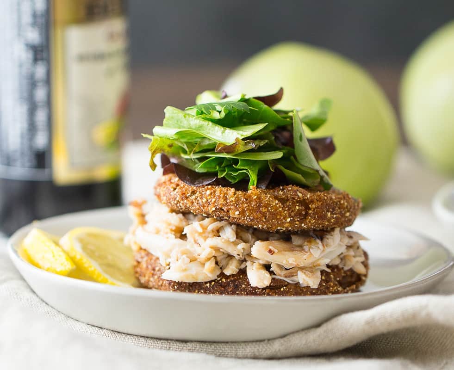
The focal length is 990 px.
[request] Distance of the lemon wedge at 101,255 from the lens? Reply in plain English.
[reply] Along the camera's viewing axis, the lemon wedge at 101,255 is 379 mm out.
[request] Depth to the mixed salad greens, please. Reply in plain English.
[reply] From where the picture was taken, the mixed salad greens is about 341 mm away.
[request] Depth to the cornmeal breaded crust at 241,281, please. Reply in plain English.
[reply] In this image, the depth of the cornmeal breaded crust at 241,281 is roughly 350 mm.
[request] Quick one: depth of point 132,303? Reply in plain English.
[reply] The range from the camera to point 132,303 is 321 mm.
